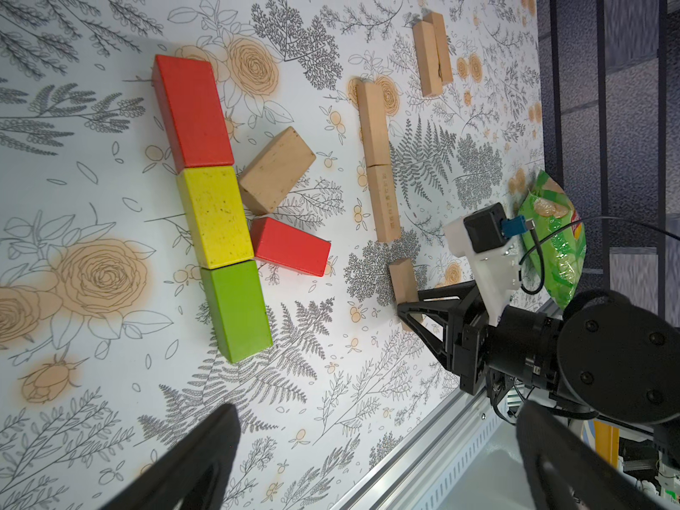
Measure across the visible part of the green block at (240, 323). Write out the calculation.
Physical span: about 6.0 cm
Opposite edges: (228, 266), (247, 357)
Apparent span = sqrt((247 - 228)^2 + (357 - 266)^2) = 93 px
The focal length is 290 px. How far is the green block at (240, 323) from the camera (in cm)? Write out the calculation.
Distance from the camera = focal length * physical span / apparent span = 290 * 6.0 / 93 = 18.7 cm
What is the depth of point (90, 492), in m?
0.167
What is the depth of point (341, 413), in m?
0.285
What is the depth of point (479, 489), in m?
0.463
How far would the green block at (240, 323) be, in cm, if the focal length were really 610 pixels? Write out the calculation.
Distance from the camera = focal length * physical span / apparent span = 610 * 6.0 / 93 = 39.4 cm
